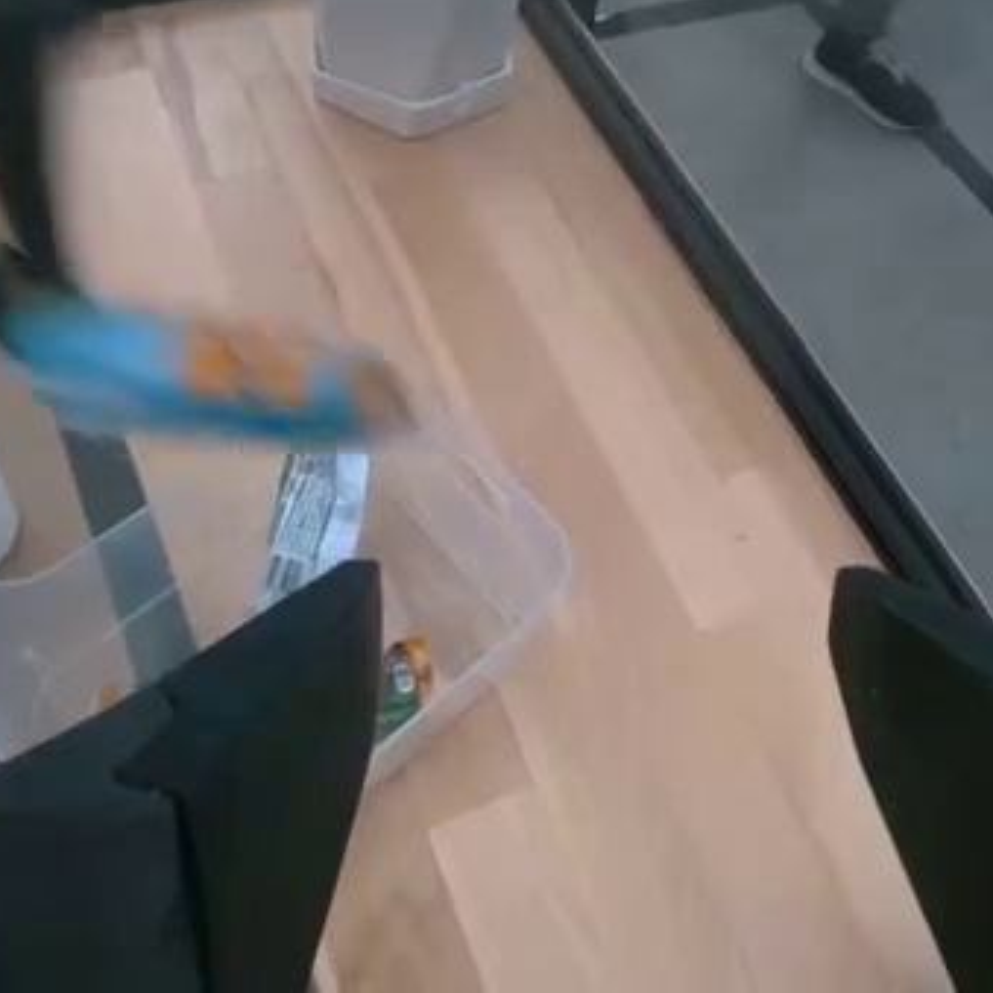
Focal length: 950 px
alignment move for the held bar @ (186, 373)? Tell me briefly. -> Approximately 3.3 inches left and 0.0 inches up.
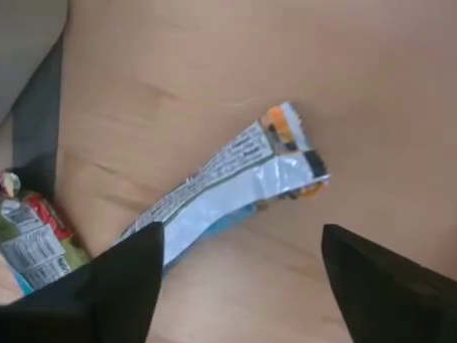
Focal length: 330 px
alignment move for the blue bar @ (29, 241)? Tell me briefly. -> Approximately 4.1 inches left and 1.2 inches down.
